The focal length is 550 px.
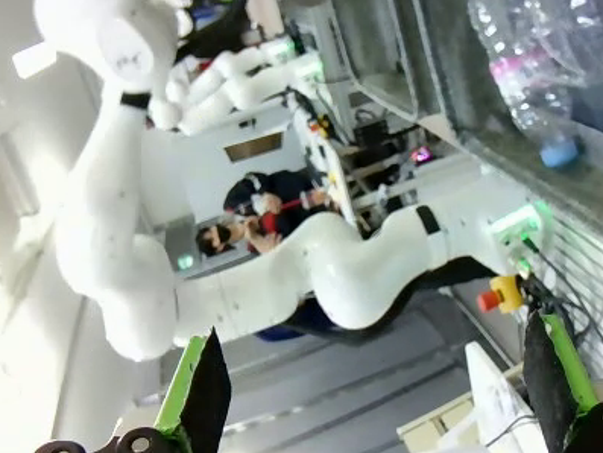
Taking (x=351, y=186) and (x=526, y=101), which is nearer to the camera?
(x=526, y=101)

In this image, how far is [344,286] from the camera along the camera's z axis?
807 mm

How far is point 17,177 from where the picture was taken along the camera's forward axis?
3.289 meters

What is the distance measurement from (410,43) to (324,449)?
11.635 feet

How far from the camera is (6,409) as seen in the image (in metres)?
2.269

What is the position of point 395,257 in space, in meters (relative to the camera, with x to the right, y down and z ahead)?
(0.143, 0.048, 0.844)

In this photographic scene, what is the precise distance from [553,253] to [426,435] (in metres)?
2.355

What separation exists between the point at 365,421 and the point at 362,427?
0.056m

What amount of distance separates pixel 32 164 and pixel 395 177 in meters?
2.584

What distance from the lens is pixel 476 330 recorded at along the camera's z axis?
420.5 cm

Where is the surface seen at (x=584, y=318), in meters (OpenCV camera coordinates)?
(0.463, 0.159, 0.830)

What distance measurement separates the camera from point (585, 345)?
85.1cm

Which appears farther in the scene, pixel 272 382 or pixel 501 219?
pixel 272 382

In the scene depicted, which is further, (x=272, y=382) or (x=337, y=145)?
(x=272, y=382)

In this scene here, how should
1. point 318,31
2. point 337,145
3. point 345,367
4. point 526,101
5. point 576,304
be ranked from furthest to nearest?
1. point 345,367
2. point 337,145
3. point 318,31
4. point 576,304
5. point 526,101

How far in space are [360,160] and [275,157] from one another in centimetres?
137.7

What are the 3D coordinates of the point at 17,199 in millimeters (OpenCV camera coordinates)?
(-1819, -144, 3240)

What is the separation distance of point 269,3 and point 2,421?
2.183m

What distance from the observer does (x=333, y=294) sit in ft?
2.678

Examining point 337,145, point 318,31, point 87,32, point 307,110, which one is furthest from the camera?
point 307,110

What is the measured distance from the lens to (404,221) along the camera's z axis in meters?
0.879

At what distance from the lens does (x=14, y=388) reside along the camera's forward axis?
2.407 m

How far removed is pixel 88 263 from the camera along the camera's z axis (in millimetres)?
669
